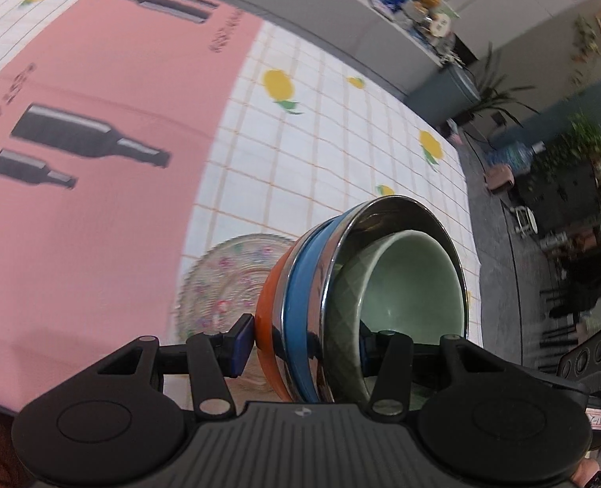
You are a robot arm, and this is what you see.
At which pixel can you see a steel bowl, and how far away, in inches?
(400,213), 5.8in
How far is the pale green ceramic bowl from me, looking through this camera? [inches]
~6.3in
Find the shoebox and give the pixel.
no shoebox in this image
